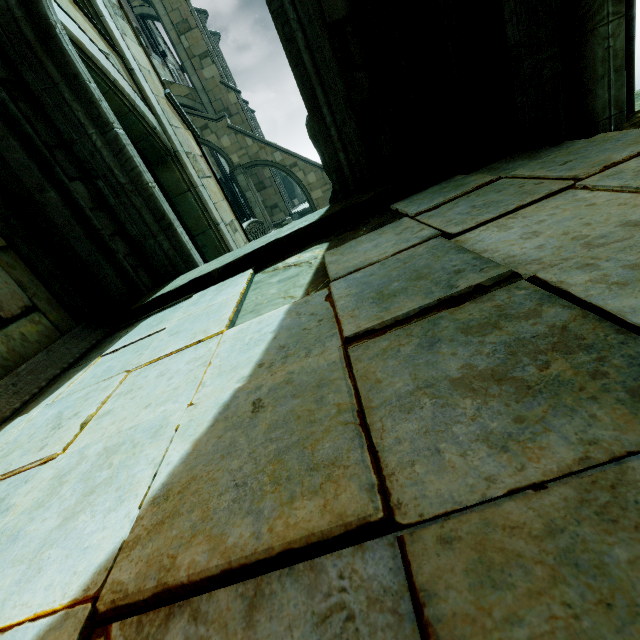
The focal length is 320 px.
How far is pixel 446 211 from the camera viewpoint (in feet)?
8.25

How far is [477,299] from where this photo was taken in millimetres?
1343

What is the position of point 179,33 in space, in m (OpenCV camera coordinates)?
(-9.45, -19.26, 21.52)

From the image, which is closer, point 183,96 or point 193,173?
point 193,173

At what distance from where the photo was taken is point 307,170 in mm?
21672

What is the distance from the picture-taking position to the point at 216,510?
91 cm

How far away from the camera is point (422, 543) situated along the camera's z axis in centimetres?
63

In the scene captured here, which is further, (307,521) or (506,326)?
(506,326)

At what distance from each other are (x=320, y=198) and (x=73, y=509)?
76.1ft

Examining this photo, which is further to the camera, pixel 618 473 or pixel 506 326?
pixel 506 326

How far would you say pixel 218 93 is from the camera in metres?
23.0

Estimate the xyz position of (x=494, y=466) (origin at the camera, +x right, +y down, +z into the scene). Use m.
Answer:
(0.40, 0.34, 0.74)

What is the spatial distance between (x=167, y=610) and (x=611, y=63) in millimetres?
4223

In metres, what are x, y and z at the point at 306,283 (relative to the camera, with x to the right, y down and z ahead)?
(-0.11, -0.30, 2.63)

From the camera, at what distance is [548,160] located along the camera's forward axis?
2494mm

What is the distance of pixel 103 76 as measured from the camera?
5746 mm

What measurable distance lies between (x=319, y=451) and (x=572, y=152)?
292cm

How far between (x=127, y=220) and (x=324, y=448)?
4.65 meters

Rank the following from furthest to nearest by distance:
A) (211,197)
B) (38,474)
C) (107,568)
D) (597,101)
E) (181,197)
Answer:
(211,197), (181,197), (597,101), (38,474), (107,568)

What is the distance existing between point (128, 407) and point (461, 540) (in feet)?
6.11

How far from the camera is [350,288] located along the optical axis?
1.89 meters

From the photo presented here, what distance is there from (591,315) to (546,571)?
814mm

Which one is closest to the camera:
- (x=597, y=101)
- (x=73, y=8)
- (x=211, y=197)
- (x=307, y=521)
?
(x=307, y=521)
